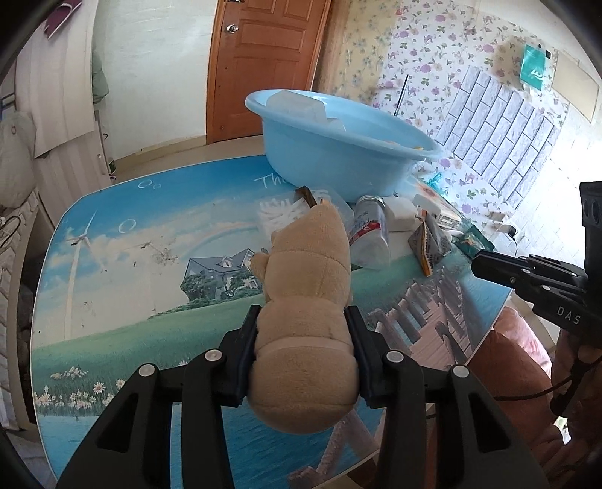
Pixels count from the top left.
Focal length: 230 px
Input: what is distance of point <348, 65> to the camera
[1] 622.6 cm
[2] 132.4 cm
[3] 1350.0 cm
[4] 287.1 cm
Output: 2
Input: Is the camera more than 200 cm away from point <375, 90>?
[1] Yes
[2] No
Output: 2
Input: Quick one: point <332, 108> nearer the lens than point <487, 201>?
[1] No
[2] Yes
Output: 2
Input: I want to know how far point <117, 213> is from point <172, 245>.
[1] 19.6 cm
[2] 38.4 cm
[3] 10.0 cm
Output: 3
